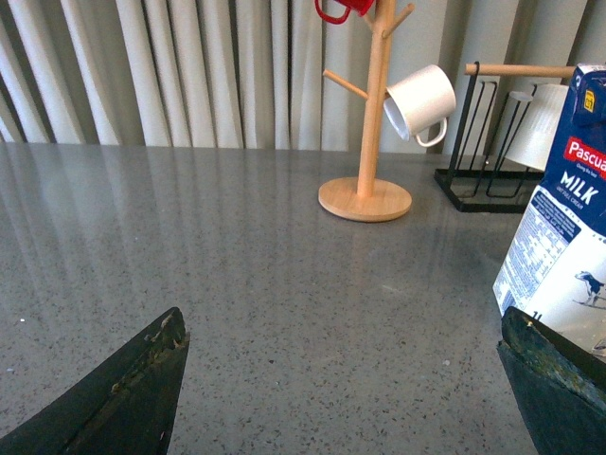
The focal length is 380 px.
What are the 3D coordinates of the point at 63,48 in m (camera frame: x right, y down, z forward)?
(-0.410, -0.316, 0.642)

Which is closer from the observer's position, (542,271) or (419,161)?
(542,271)

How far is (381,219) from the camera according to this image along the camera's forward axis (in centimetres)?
46.8

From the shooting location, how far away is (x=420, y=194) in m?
0.560

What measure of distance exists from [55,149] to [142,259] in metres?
0.436

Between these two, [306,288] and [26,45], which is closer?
[306,288]

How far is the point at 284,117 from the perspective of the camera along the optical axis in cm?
68.5

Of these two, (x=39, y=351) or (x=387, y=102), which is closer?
(x=39, y=351)

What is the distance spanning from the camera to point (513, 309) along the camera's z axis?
9.3cm

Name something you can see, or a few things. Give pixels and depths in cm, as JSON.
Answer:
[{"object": "small white cup", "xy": [421, 103], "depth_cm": 43.0}, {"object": "milk", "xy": [567, 218], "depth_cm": 25.8}]

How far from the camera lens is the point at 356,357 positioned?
284 mm

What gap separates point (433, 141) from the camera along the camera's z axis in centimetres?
47.6

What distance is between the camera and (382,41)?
410mm

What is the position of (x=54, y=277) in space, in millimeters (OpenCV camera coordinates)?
(-235, 42, 354)

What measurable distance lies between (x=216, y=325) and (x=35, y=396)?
12.6cm

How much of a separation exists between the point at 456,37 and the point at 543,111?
262 millimetres

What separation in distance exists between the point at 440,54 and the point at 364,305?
49.8 centimetres

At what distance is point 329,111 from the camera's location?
67.8cm
